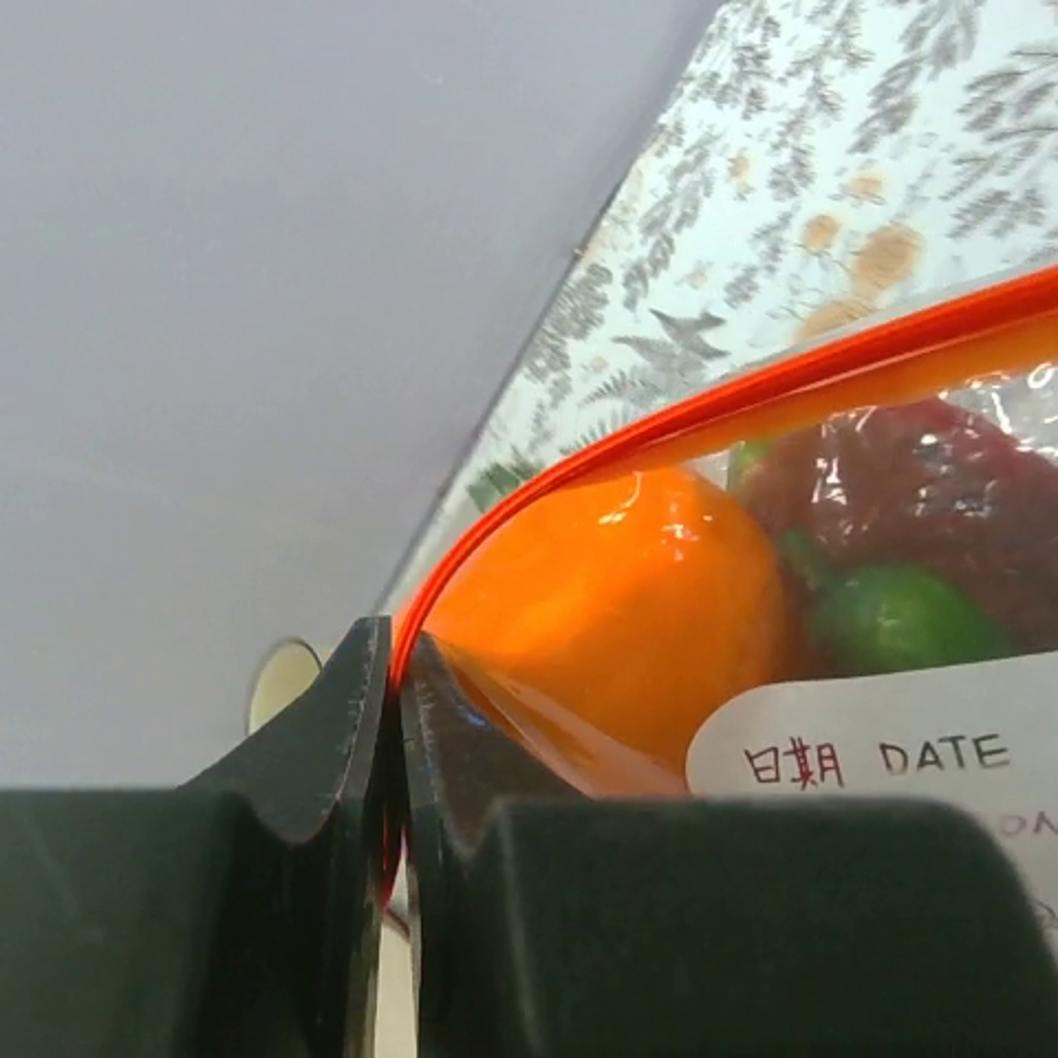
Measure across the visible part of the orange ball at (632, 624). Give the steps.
Actual size ≈ 4.3 cm
Edge pixels: (510, 520), (722, 700)
Size in the image = √((722 - 510)² + (700 - 520)²) = 278 px
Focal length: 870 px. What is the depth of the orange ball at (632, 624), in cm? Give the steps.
Depth = focal length × actual size / size in the image = 870 × 4.3 / 278 = 13.5 cm
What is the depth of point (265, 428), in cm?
51.8
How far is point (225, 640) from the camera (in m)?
0.59
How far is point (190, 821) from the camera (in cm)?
3.2
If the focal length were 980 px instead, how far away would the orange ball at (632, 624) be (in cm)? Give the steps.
Depth = focal length × actual size / size in the image = 980 × 4.3 / 278 = 15.2 cm
